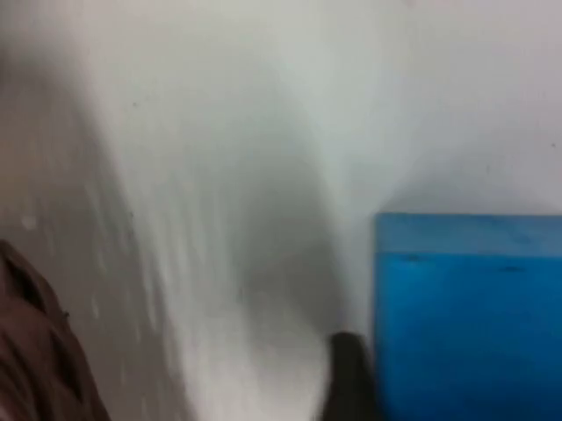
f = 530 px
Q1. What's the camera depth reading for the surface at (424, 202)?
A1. It's roughly 130 millimeters from the lens.

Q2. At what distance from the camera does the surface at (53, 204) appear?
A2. I'd estimate 147 millimeters.

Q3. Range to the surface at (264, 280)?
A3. I'd estimate 139 millimeters.

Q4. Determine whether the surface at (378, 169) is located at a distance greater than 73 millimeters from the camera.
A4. Yes

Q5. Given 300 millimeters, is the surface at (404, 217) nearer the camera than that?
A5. Yes

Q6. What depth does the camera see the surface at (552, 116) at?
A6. About 123 millimeters.

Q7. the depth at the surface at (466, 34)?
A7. I'd say 124 millimeters.

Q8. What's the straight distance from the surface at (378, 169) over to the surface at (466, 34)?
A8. They're about 36 millimeters apart.

